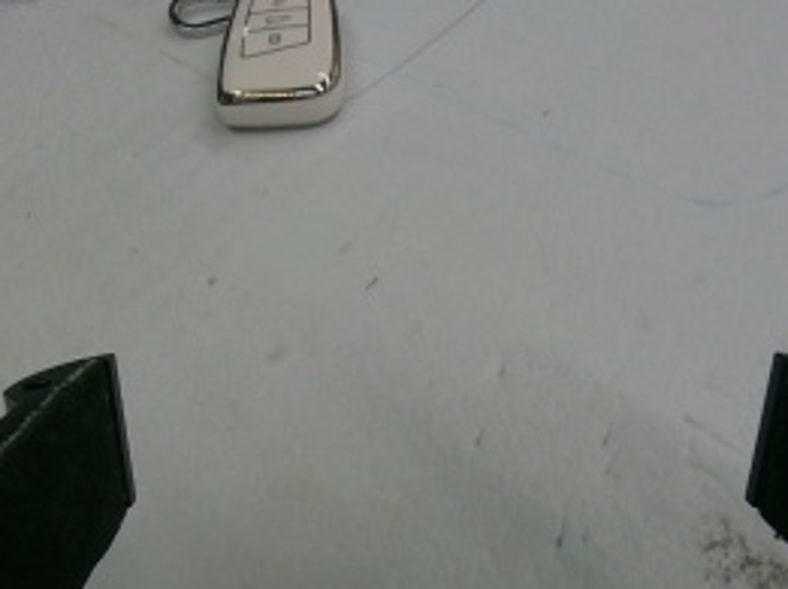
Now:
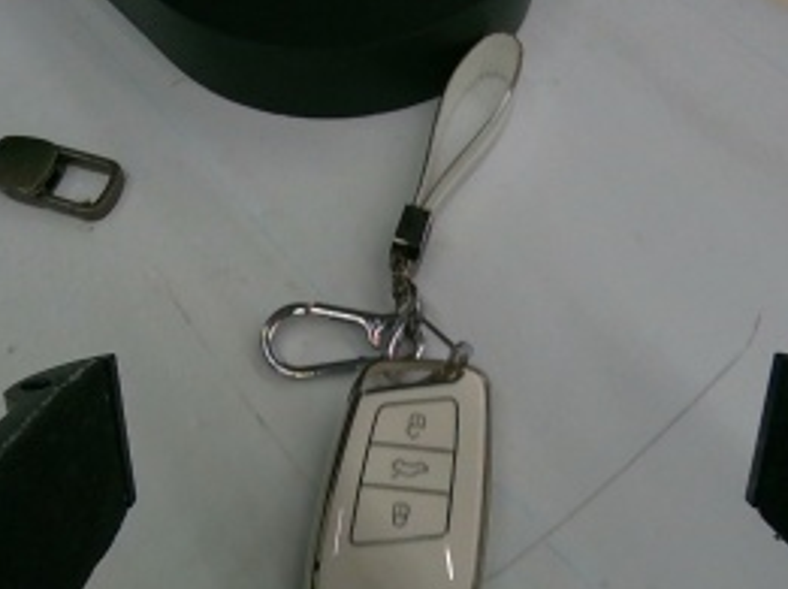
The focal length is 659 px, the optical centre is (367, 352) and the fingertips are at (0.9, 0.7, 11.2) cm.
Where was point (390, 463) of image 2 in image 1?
[264, 19]
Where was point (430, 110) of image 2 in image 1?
out of view
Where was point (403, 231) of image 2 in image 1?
out of view
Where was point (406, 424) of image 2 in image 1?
[272, 1]
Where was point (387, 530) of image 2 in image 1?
[267, 46]
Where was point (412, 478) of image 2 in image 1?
[280, 23]
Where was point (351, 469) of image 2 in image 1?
[237, 28]
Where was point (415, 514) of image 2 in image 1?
[285, 37]
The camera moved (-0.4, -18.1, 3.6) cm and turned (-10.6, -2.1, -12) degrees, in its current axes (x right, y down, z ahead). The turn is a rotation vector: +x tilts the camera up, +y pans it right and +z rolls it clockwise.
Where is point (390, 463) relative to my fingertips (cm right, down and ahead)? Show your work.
Same point in image 1: (264, 19)
Lens distortion: small
With the camera's turn undone = (264, 19) rotated by (10.6, 2.1, 12) degrees = (371, -164)
Disparity in y = -164 − 463 = -627 px
Pixels from centre = -164 − 352 = -516 px
Depth = (focal length × move down − pixels from centre × move ahead) ÷ disparity = (659 × (-18.1) − (-516) × 3.6) ÷ (-627) = (-11927.9 − (-1857.6)) ÷ (-627) = -10070.3 ÷ (-627) = 16.1 cm
Right of the camera = (x − centre x) × depth ÷ focal length = (390 − 367) × 16.1 ÷ 659 = 0.6 cm
Down from the camera = (y − centre y) × depth ÷ focal length = (463 − 352) × 16.1 ÷ 659 = 2.7 cm
Offset = (right, down, depth) − fingertips = (0.6, 2.7, 16.1) − (0.9, 0.7, 11.2) = (-0.3, 2.0, 4.9) cm
Between the fingers? no
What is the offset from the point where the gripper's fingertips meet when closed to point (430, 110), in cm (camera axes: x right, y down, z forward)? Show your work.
Same point in image 1: out of view, so can't triangulate
Depth ≈ 22.4 cm
Right of the camera = (x − centre x) × depth ÷ focal length = (430 − 367) × 22.4 ÷ 659 = 2.1 cm
Down from the camera = (y − centre y) × depth ÷ focal length = (110 − 352) × 22.4 ÷ 659 = -8.2 cm
Offset = (right, down, depth) − fingertips = (2.1, -8.2, 22.4) − (0.9, 0.7, 11.2) = (1.2, -8.9, 11.2) cm
Between the fingers? no
